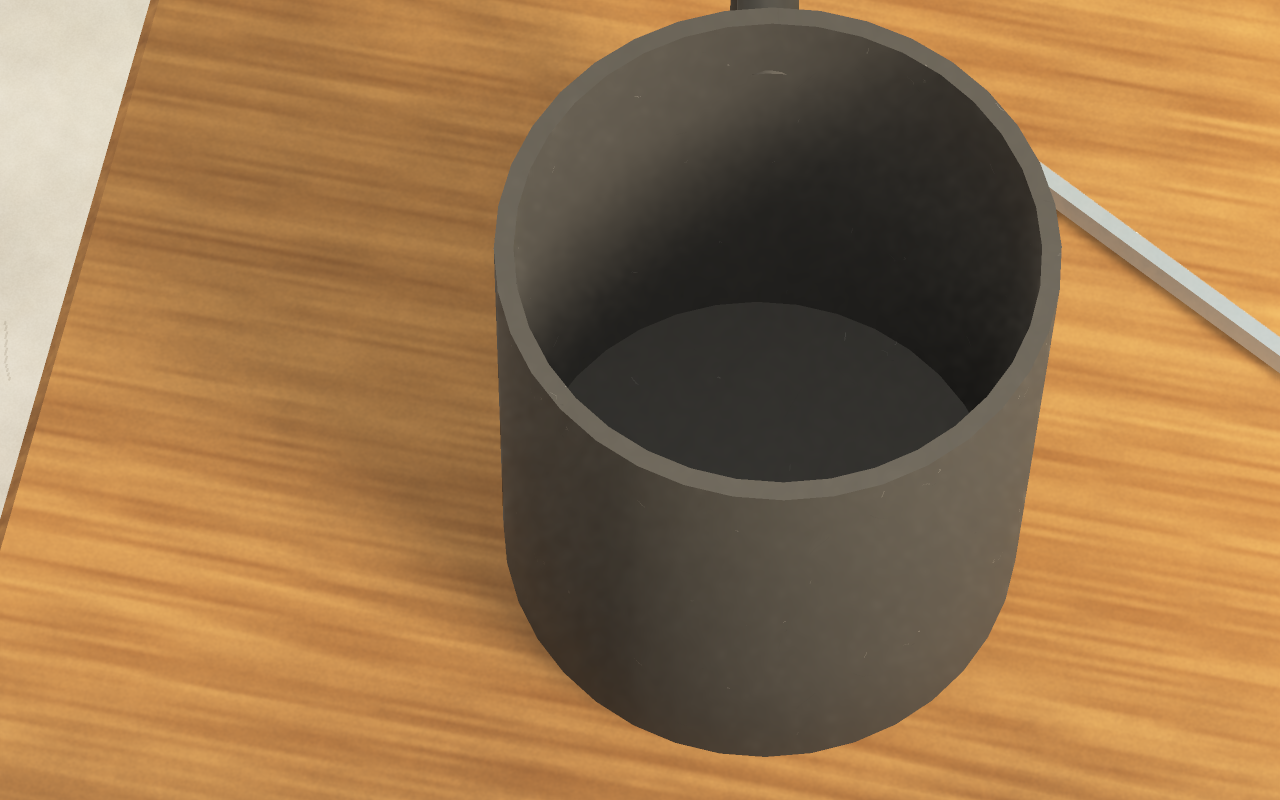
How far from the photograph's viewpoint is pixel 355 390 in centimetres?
86.7

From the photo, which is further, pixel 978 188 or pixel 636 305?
pixel 636 305

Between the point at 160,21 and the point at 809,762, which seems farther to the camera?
the point at 160,21

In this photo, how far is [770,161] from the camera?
829 mm

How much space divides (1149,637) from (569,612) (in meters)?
0.100

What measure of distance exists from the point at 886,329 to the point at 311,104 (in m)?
0.111

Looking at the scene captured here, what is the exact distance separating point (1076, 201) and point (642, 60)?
0.117 meters

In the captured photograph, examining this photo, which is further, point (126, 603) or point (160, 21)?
point (160, 21)

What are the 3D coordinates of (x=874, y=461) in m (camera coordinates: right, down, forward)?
(0.040, 0.010, 0.856)

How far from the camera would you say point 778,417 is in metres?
0.860

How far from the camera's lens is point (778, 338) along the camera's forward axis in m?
0.867

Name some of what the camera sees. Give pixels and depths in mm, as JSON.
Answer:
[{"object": "mug", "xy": [773, 336], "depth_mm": 868}]

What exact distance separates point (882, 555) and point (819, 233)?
0.289ft

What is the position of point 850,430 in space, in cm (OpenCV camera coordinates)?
(3.6, 0.5, 85.9)

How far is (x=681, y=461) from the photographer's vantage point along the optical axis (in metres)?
0.856

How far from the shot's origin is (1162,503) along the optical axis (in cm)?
85.8

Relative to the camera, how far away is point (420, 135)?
35.07 inches

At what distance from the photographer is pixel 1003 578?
0.834 meters
